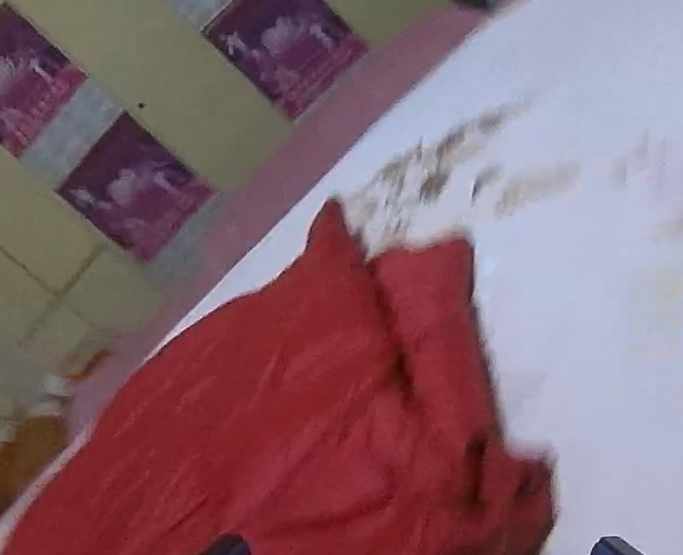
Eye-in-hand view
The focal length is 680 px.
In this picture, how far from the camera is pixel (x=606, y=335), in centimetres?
21.5 cm.
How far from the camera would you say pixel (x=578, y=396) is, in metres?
0.207 m.
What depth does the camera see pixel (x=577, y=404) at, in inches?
8.1 in.
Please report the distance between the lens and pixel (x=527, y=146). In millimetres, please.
340 mm.
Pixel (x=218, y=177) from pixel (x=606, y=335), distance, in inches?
83.5 in.
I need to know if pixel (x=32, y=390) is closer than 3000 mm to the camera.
Yes.
